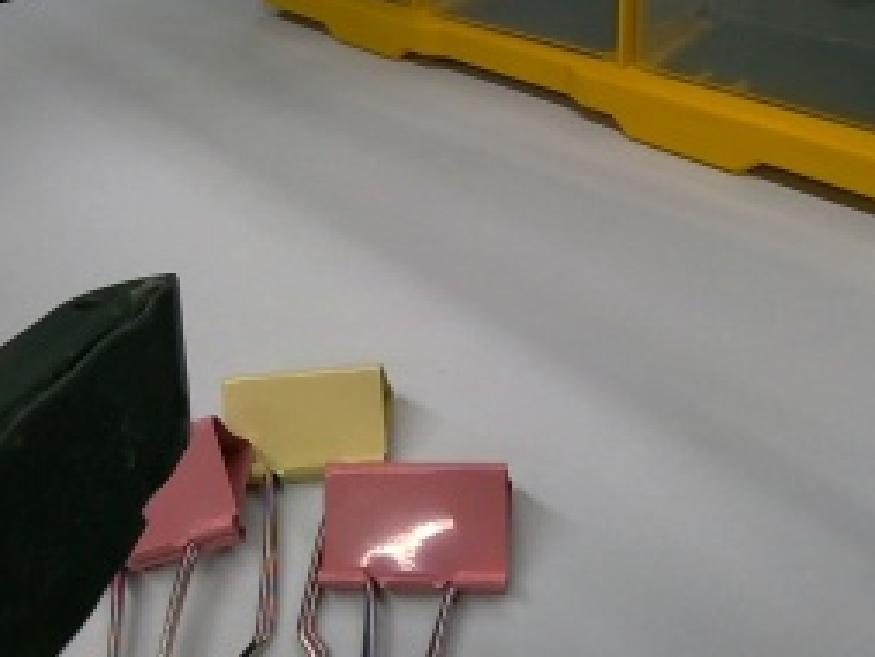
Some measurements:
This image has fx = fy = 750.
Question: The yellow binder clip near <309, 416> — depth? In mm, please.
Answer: That's 190 millimeters.

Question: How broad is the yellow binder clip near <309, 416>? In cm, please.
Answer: Something like 2.7 centimeters.

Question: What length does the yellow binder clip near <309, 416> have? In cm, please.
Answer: It measures roughly 4.0 centimeters.

